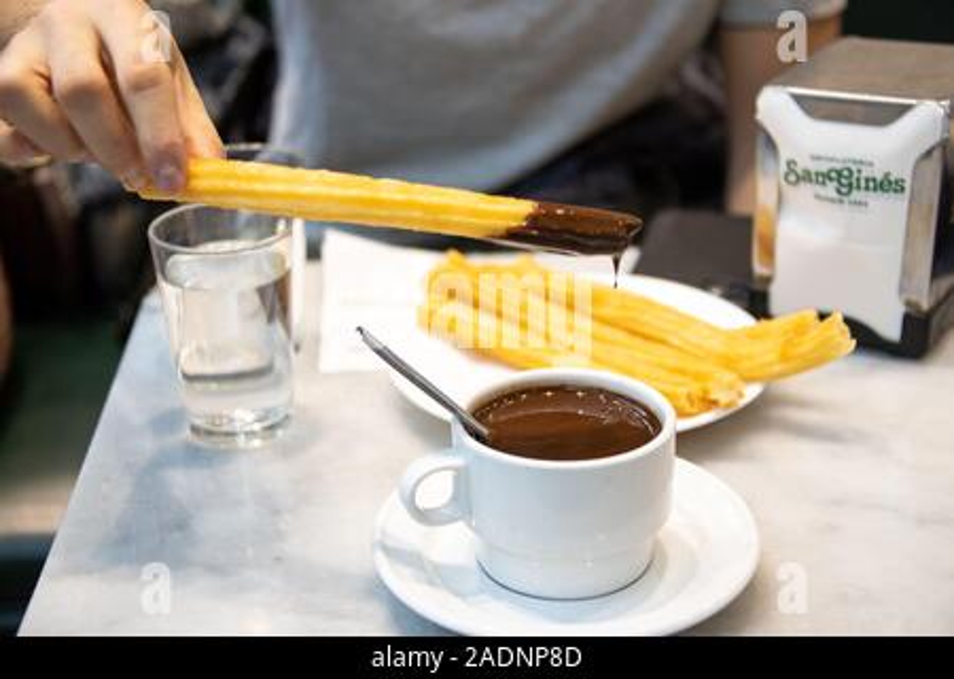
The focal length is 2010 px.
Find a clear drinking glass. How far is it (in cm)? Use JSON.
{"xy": [227, 319], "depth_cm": 95.6}
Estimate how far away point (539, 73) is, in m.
1.374
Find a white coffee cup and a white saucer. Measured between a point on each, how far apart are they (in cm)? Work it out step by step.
White coffee cup: at (556, 499), depth ≈ 78.1 cm
White saucer: at (637, 610), depth ≈ 80.2 cm
Offset in the image plane ≈ 5.6 cm
Depth offset = 80.2 − 78.1 = 2.1 cm
Distance = √(offset in the image plane² + depth offset²) = √(5.6² + 2.1²) = 6.0 cm
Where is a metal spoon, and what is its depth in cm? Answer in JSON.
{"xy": [425, 385], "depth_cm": 83.6}
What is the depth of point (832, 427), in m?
0.944
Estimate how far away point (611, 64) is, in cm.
138.1
